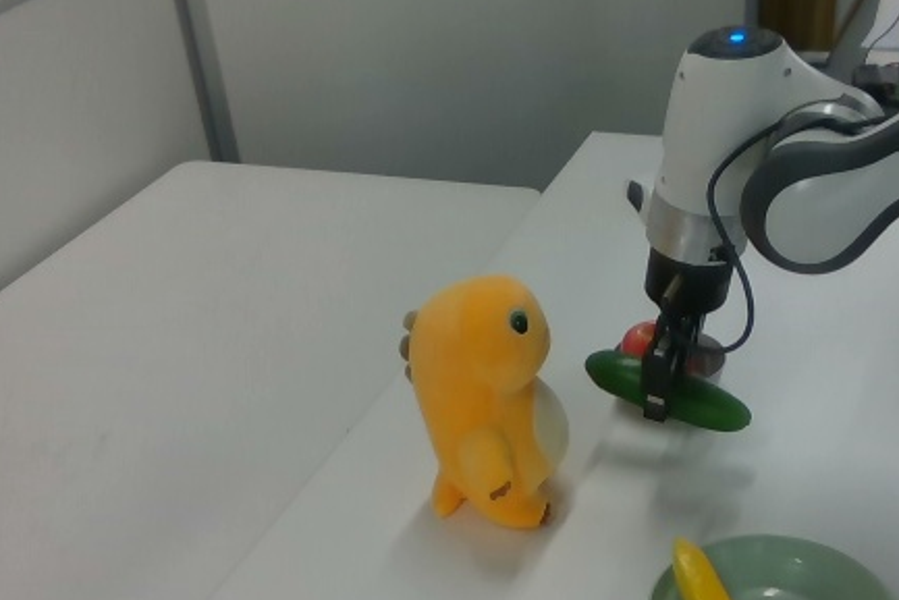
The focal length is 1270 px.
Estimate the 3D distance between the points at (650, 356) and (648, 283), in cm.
6.5
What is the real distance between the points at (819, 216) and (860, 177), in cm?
3.9
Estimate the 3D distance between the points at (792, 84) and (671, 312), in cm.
22.1
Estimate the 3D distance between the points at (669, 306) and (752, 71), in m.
0.221
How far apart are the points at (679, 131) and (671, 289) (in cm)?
14.5
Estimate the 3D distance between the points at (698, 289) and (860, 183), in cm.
21.3
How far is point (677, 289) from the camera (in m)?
1.089
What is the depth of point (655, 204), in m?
1.062
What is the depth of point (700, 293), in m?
1.089
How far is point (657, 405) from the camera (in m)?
1.174
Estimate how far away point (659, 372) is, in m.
1.119
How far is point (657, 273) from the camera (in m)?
1.096
